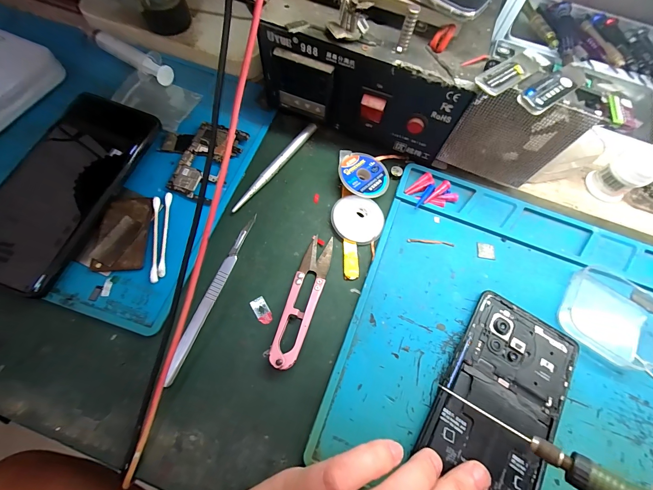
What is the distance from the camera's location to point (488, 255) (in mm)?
240

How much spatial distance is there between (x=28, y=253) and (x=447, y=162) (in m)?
0.439

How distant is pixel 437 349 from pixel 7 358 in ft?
0.957

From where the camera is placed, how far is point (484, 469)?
0.170 metres

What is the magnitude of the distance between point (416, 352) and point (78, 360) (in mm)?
233

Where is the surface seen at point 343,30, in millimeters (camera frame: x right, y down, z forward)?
(11, -145, 197)

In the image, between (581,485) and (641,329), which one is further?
(641,329)

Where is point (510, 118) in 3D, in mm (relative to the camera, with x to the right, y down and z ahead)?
(132, -91, 209)

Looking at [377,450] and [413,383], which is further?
[413,383]

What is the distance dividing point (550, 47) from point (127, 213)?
461mm

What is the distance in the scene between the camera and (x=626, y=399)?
205 mm

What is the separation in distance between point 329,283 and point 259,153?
139mm

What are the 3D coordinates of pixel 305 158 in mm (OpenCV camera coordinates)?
(-19, -80, 267)

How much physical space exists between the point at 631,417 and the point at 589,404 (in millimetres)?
27

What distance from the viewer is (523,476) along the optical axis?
0.580ft

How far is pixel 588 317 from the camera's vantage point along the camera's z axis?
22.4 cm

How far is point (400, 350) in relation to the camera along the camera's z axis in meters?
0.209

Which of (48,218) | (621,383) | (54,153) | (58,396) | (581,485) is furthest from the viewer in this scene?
(48,218)

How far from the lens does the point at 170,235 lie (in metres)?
0.228

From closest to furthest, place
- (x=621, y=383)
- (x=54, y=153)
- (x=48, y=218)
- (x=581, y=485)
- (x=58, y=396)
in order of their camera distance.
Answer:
(x=581, y=485) < (x=58, y=396) < (x=621, y=383) < (x=54, y=153) < (x=48, y=218)

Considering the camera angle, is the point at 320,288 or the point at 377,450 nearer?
the point at 377,450

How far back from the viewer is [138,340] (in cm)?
20.0

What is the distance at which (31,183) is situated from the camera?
0.251 meters
